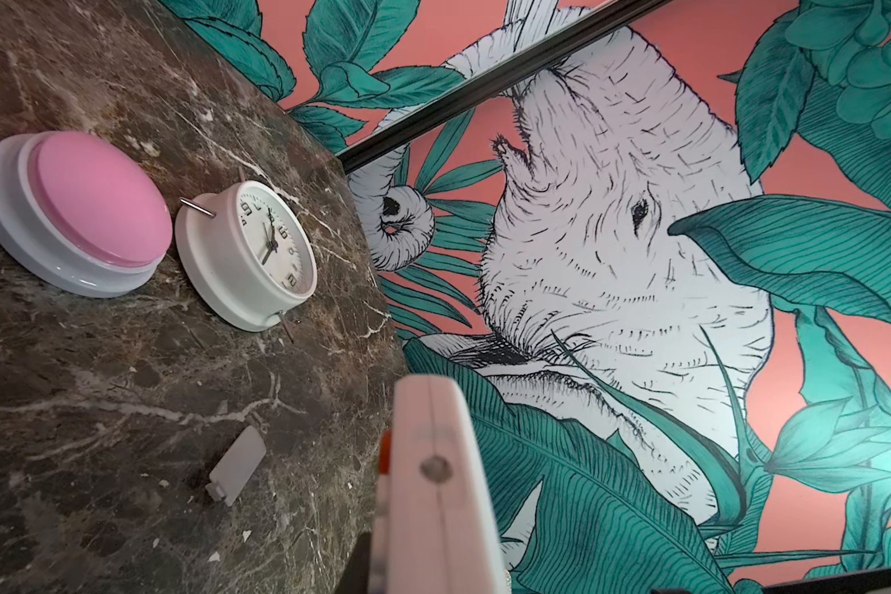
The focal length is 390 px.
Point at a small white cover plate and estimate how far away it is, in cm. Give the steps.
Position in the image: (238, 467)
Opposite edges: (213, 500), (258, 431)
Apparent size = sqrt((258 - 213)**2 + (500 - 431)**2) = 82 px
True size ~ 6.0 cm
Distance from the camera = focal length * true size / apparent size = 390 * 6.0 / 82 = 28.5 cm
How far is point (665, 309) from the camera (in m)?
0.668
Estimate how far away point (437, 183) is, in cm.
77.4
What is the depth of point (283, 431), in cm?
33.5
